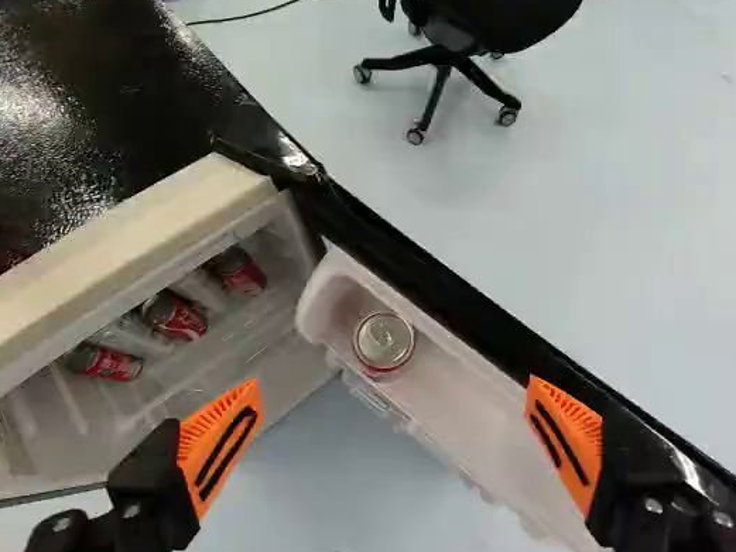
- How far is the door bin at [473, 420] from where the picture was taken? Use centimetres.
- Somewhere near 32.5 centimetres.
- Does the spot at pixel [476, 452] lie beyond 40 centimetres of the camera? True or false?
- False.
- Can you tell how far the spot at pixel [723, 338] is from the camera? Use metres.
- It's 0.991 metres away.
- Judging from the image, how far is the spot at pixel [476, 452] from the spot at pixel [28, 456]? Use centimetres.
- That's roughly 51.7 centimetres.
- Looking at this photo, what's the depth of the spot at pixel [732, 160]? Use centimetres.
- 130.2 centimetres.
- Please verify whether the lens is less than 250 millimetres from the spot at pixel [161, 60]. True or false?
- False.
